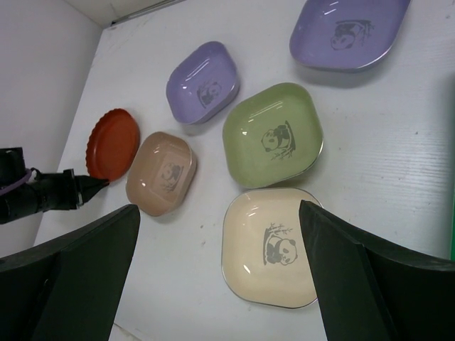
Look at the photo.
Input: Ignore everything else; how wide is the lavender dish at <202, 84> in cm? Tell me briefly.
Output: Looks like 14.1 cm.
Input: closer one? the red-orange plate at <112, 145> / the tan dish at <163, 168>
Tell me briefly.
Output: That would be the tan dish.
